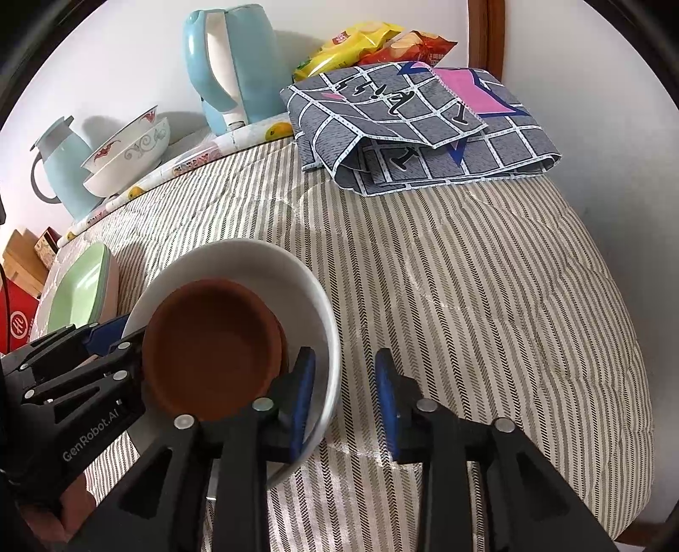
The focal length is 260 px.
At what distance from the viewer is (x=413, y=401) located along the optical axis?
8.1 cm

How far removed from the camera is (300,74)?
0.28 metres

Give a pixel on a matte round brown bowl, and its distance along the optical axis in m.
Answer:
[212, 347], 0.117 m

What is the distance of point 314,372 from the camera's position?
0.336 feet

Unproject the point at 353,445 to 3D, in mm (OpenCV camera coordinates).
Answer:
(5, 84, 123)

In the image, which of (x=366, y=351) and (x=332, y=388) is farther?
(x=366, y=351)

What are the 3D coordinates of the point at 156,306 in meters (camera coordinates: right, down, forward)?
(-0.106, 0.010, 0.119)

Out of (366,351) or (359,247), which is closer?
(366,351)

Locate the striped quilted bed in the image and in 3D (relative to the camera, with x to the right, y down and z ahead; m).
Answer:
(467, 297), at (0.080, 0.006, 0.157)

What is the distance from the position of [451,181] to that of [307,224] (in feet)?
0.45

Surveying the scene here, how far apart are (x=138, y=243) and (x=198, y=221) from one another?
0.10 meters

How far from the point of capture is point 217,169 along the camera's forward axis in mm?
280

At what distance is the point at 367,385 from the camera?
140mm

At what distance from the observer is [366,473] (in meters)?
0.11

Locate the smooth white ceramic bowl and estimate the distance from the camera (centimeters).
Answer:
(314, 288), 10.6 centimeters

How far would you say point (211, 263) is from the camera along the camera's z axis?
128 millimetres

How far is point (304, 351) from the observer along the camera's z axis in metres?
0.11

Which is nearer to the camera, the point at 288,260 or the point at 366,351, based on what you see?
the point at 288,260

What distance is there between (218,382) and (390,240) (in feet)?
0.48

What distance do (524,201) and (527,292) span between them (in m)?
0.10
